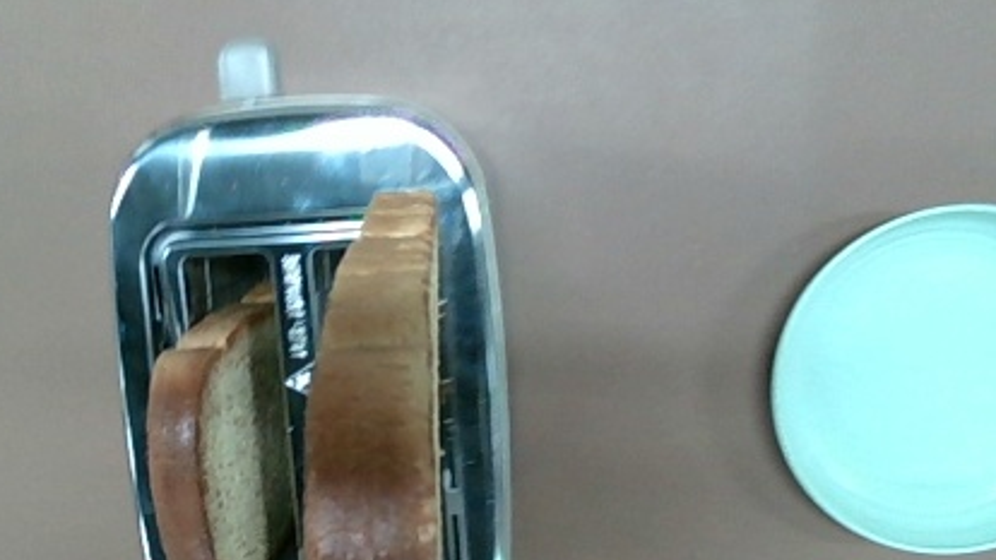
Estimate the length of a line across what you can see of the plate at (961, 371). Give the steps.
True size: about 19.8 cm
Edge pixels: (959, 205), (959, 551)
Size in the image = 551 - 205 = 346 px
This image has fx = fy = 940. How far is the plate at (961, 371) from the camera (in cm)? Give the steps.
Depth = focal length * true size / size in the image = 940 * 19.8 / 346 = 53.8 cm
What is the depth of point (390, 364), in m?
0.14
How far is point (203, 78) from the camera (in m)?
0.53
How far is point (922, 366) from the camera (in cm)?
52.4
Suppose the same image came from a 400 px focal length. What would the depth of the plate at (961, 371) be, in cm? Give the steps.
Depth = focal length * true size / size in the image = 400 * 19.8 / 346 = 22.9 cm
